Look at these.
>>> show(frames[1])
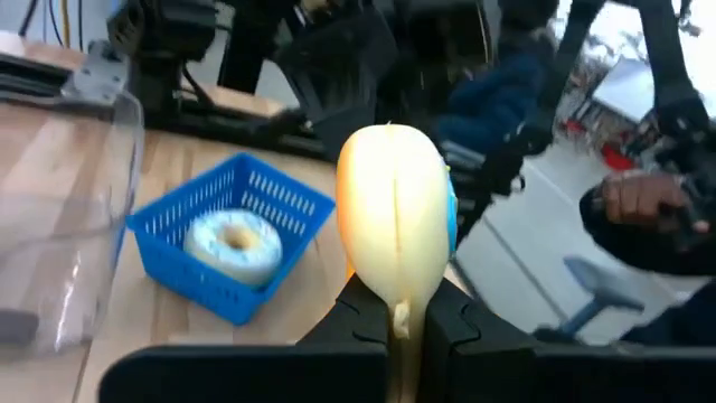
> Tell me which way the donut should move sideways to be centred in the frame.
right
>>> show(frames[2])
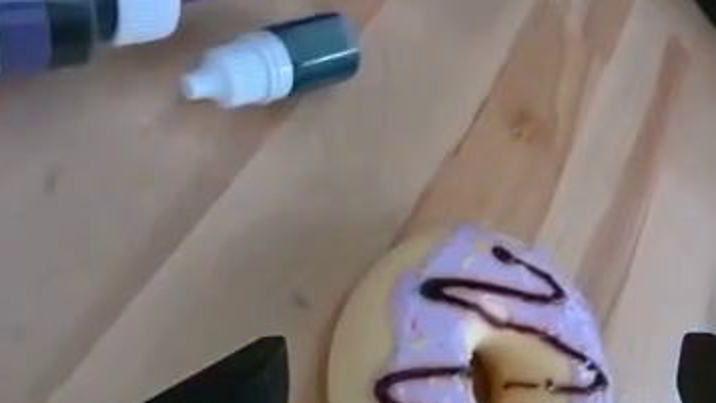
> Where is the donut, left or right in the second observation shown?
right
